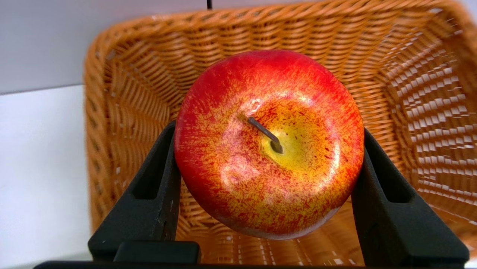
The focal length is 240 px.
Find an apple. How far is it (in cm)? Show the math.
Position in the image: (270, 179)
Endpoints: (189, 90), (349, 194)
Apparent size = √((349 - 189)² + (194 - 90)²) = 191 px
Real size ≈ 6.9 cm
Distance from the camera = focal length · real size / apparent size = 240 · 6.9 / 191 = 8.7 cm
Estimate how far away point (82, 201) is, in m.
0.223
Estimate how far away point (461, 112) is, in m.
0.195
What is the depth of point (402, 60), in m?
0.232
